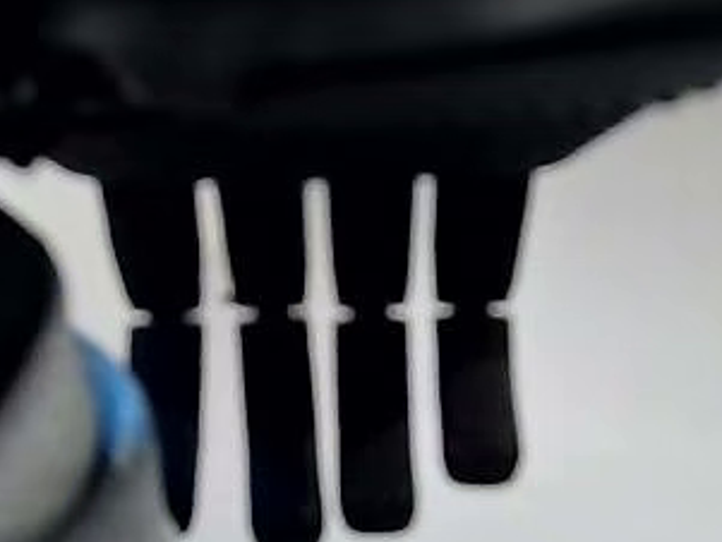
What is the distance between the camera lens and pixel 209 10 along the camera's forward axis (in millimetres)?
58

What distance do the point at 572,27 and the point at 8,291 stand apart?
54mm

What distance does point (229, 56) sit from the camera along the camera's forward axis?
0.061 metres

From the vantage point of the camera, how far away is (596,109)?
0.071 m

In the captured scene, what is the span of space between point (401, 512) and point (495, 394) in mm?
25

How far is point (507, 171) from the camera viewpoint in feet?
0.302

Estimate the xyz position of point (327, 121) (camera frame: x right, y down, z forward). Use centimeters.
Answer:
(-0.3, -1.4, 7.2)

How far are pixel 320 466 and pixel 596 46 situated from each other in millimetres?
90

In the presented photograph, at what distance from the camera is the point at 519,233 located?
0.109 metres

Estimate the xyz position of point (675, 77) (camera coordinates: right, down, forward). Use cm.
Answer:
(2.7, -1.6, 6.6)

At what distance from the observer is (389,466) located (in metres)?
0.118

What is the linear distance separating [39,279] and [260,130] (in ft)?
0.084

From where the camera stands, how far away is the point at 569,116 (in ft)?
0.236

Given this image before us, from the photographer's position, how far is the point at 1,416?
0.231ft

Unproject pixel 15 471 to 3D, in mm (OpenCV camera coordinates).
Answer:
(-34, 20, 68)

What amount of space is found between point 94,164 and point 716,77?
6.1 cm

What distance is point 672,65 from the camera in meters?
0.064
